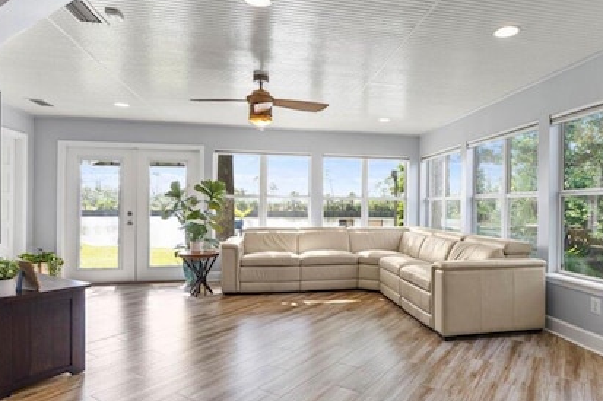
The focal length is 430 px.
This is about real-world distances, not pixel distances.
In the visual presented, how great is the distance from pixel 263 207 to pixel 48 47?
12.7 feet

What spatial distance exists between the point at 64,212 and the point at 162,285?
5.69 ft

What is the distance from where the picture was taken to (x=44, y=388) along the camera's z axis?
115 inches

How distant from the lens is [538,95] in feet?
13.3

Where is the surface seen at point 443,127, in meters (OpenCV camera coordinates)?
(2.16, -1.11, 6.27)

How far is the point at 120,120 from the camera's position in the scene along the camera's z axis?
21.8 ft

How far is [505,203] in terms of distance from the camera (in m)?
4.70

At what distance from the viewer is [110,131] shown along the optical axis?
665cm

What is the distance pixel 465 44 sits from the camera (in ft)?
10.5

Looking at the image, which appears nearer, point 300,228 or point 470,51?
point 470,51

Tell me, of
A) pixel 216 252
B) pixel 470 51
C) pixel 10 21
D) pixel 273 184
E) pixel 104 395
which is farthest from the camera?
pixel 273 184

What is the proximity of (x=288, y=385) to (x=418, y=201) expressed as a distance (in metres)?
5.06

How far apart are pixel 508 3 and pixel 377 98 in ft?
7.72

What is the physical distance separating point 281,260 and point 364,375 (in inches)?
118

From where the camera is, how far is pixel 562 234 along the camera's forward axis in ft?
12.7

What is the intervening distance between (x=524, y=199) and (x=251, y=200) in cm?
416

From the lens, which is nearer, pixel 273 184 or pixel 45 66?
pixel 45 66

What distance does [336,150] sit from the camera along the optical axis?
7.11 meters

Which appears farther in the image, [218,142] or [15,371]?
[218,142]

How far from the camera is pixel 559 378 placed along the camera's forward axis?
8.98 feet

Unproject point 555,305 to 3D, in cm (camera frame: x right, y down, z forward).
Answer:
(240, 99, 374)

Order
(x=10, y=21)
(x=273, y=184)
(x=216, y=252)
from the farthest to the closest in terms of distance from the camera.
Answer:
(x=273, y=184)
(x=216, y=252)
(x=10, y=21)

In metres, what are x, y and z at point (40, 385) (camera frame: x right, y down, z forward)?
(-1.66, 1.20, 2.96)
